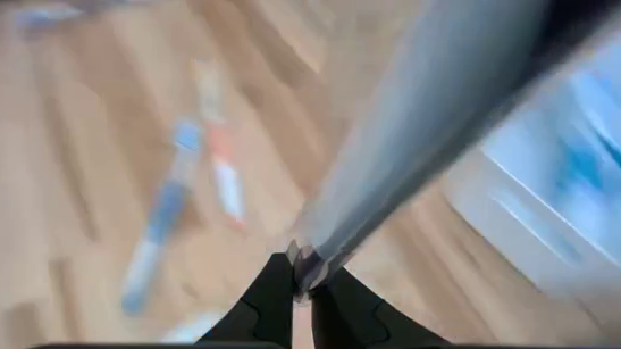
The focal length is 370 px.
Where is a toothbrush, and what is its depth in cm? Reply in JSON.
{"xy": [189, 132], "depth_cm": 37.0}
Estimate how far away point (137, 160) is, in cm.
35.6
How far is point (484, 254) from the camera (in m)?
0.32
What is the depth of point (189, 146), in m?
0.36
